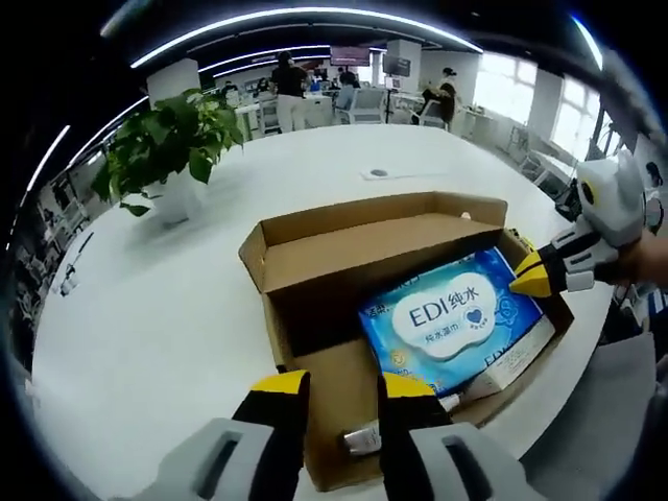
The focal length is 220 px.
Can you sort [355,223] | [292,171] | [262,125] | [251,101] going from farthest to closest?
[251,101]
[262,125]
[292,171]
[355,223]

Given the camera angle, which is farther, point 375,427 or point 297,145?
point 297,145

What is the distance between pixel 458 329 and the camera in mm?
174

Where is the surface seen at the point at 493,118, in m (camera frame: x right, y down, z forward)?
(2.847, -2.939, 2.693)

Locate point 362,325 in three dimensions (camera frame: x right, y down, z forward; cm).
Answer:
(1.7, 5.0, 20.2)

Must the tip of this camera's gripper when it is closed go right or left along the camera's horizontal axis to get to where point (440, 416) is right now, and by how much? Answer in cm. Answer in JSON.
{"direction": "right", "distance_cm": 4.0}

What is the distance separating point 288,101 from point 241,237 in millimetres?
2522

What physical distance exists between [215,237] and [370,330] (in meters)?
0.328

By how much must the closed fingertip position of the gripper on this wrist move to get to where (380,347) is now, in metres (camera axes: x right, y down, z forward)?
(0.034, 0.016, 0.061)

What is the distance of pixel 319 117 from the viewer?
2.344 m

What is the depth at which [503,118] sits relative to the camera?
258.4 cm

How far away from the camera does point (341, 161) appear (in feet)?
1.802

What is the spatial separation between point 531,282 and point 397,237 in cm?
15.7

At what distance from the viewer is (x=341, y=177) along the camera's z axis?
0.481 m

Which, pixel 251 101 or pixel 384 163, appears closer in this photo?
pixel 384 163

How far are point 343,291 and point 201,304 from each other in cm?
21.3

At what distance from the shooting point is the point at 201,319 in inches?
9.71

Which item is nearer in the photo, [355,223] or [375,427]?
[375,427]

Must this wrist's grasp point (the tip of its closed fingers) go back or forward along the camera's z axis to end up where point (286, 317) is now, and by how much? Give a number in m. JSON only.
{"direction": "forward", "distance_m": 0.067}

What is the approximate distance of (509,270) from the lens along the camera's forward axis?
0.187 meters

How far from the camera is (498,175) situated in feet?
1.868

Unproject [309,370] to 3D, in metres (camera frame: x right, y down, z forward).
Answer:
(-0.036, 0.100, 0.207)

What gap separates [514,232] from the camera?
0.364 m

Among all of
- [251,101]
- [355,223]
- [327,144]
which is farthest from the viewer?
[251,101]

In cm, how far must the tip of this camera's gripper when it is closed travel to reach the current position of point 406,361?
8.0

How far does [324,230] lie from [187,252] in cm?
26.4

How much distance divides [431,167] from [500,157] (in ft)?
12.675
